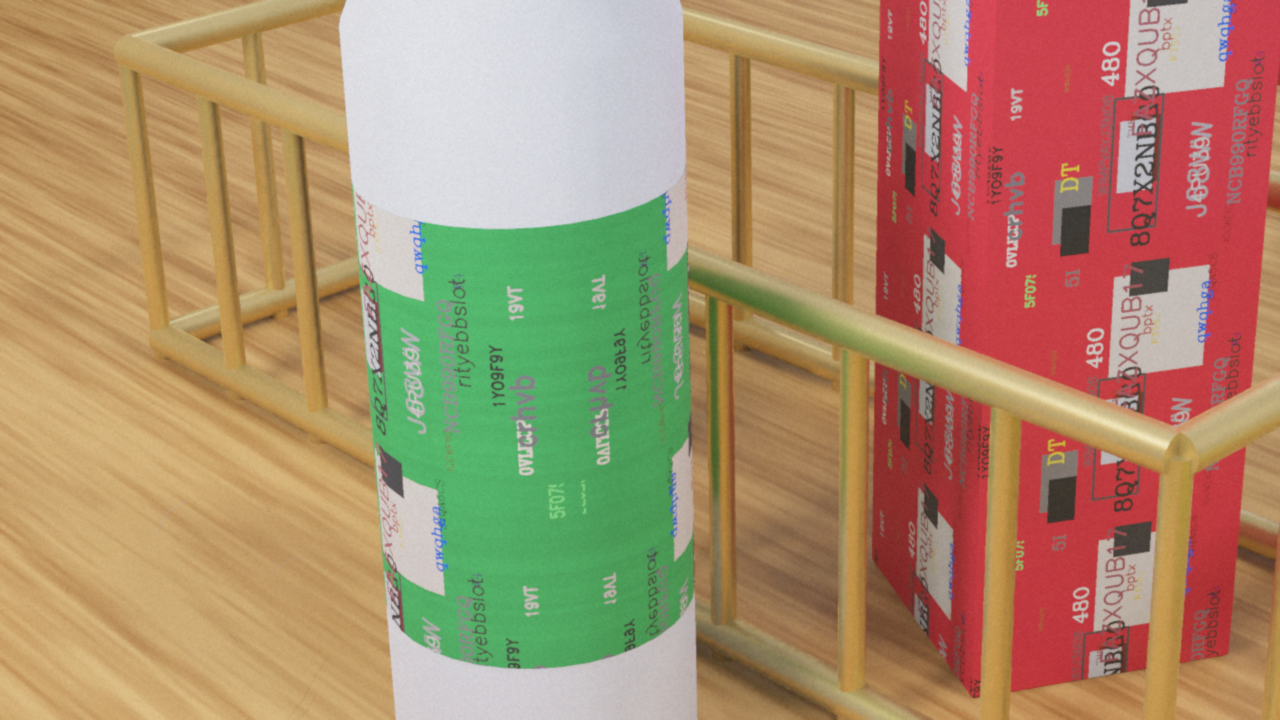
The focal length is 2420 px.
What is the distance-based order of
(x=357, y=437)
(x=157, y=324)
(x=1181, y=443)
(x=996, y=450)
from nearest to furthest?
(x=1181, y=443)
(x=996, y=450)
(x=357, y=437)
(x=157, y=324)

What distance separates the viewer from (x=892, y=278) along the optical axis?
637 millimetres

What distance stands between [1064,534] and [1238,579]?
0.296 ft

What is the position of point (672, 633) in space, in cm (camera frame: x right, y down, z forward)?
(0.8, 6.6, 58.1)

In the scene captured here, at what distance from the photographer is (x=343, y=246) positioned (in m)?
0.916

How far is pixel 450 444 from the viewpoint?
0.544 m

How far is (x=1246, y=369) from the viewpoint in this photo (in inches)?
23.63

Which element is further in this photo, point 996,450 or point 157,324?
point 157,324

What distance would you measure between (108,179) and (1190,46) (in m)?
0.551

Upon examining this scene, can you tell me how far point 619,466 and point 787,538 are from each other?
0.160 metres

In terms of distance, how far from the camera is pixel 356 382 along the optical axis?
2.641 ft

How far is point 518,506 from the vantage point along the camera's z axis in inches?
21.50

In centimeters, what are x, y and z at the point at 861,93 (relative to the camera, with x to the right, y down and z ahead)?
(9.7, -11.7, 106.4)

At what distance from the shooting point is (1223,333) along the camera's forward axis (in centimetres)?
59.4

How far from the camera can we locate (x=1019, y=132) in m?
0.558

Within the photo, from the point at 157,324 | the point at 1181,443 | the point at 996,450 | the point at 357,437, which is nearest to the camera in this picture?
the point at 1181,443

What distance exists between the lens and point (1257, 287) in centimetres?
59.1

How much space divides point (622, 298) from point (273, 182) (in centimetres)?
32.9

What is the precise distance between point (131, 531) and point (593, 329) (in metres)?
0.237

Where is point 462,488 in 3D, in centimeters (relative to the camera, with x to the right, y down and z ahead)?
(-4.0, 2.9, 54.7)

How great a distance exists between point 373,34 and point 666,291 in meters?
0.088

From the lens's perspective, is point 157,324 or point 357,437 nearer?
point 357,437

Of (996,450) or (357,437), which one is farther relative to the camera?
(357,437)
